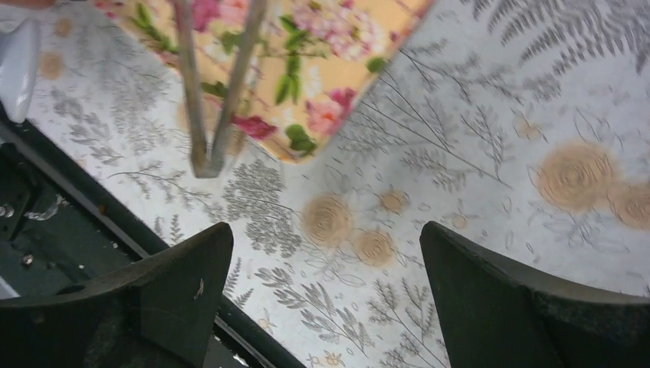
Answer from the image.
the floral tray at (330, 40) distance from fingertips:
6.4 in.
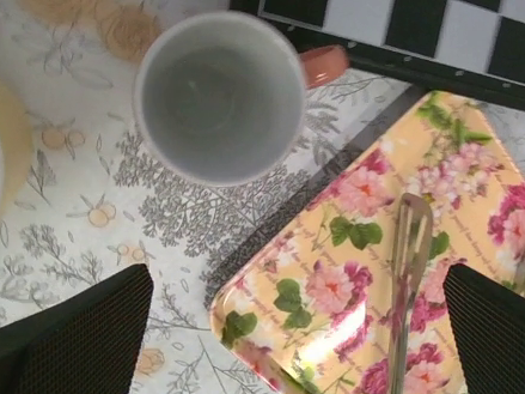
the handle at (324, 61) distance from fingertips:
4.5 in.
